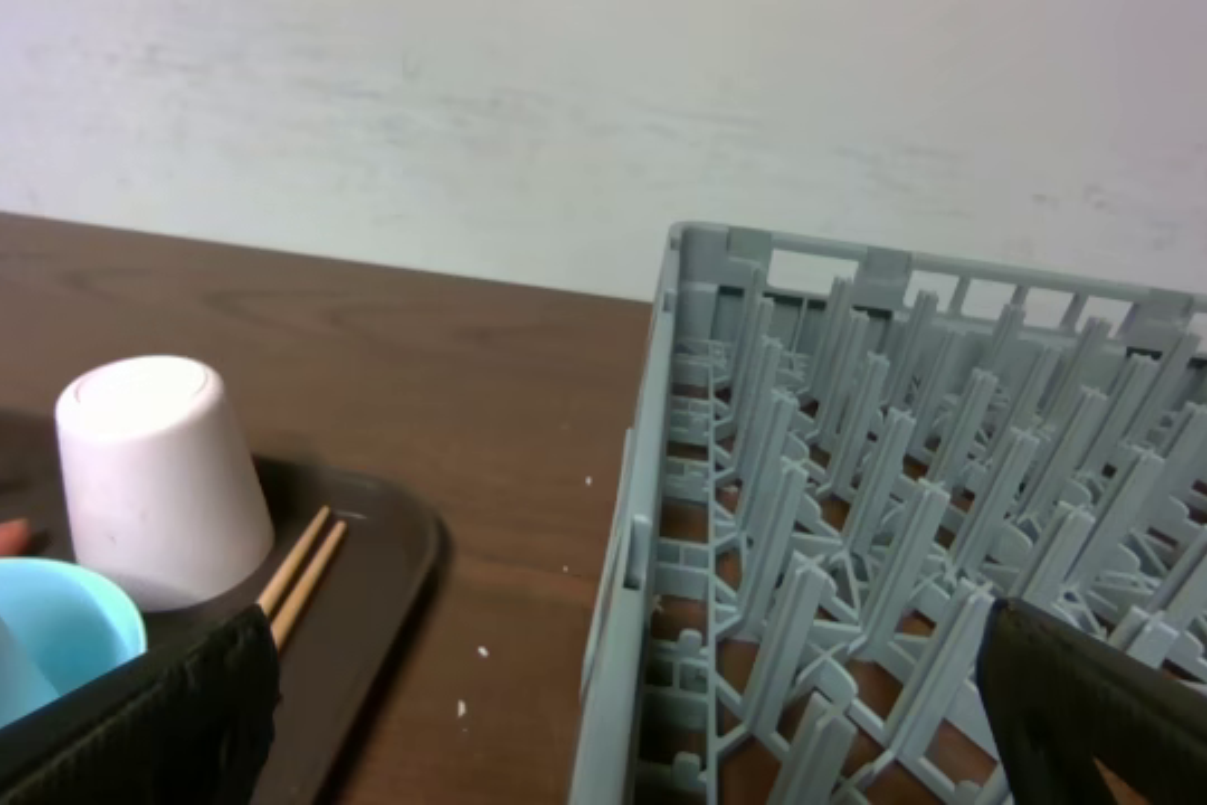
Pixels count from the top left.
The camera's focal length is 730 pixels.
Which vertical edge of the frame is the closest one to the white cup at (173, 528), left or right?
left

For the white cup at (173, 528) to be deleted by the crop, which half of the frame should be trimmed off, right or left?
left

